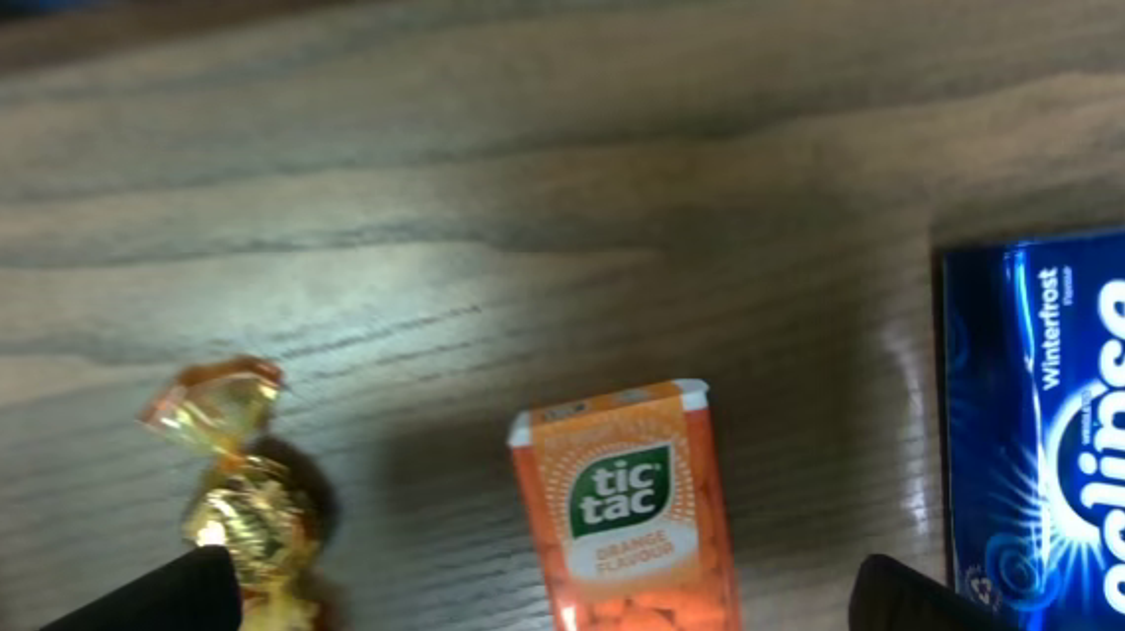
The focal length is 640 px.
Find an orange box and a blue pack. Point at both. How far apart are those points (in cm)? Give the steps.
Orange box: pixel (612, 450), depth ≈ 11.9 cm
Blue pack: pixel (1060, 306), depth ≈ 11.1 cm
Gap across the image ≈ 8.2 cm
Depth gap = 11.9 - 11.1 = 0.8 cm
Total distance = sqrt(gap across the image^2 + depth gap^2) = sqrt(8.2^2 + 0.8^2) = 8.2 cm
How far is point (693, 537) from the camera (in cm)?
12.2
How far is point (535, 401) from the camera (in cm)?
13.6
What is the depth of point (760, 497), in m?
0.140
